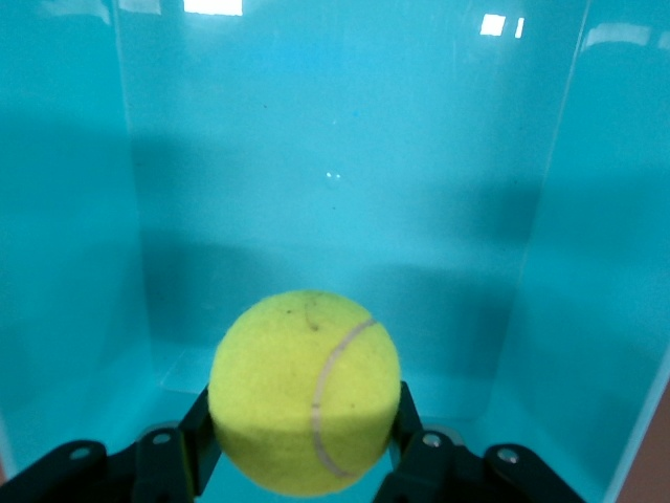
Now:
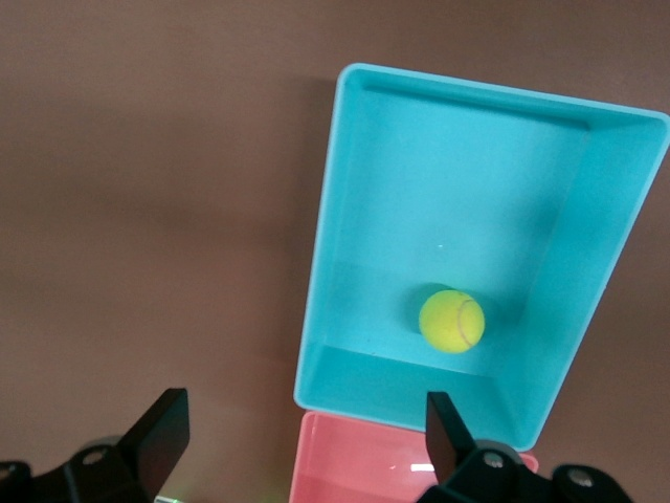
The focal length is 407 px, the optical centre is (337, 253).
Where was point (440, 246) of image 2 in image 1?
[334, 177]
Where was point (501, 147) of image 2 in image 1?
out of view
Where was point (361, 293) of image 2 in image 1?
[205, 289]
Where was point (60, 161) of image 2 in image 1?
out of view
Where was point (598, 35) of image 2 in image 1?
out of view
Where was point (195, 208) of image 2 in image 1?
out of view
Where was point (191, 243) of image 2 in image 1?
out of view
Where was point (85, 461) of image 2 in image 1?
on the gripper
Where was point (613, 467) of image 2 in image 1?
out of view
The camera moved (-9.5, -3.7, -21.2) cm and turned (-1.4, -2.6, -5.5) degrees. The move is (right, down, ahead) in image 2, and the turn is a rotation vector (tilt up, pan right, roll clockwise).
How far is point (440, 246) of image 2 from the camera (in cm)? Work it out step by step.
In image 1: (334, 177)
Lens distortion: small
With the camera's turn undone = (334, 177) rotated by (1.4, 2.6, 5.5) degrees = (360, 168)
Disparity in x = 360 - 440 = -80 px
Pixels from centre = 360 - 337 = 23 px
Depth = (focal length * move right - pixels from centre * move ahead) / disparity = (407 * (-9.5) - 23 * (-21.2)) / (-80) = (-3866.5 - (-487.6)) / (-80) = -3378.9 / (-80) = 42.2 cm
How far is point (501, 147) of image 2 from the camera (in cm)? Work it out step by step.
In image 1: out of view, so can't triangulate
Depth ~ 37.9 cm
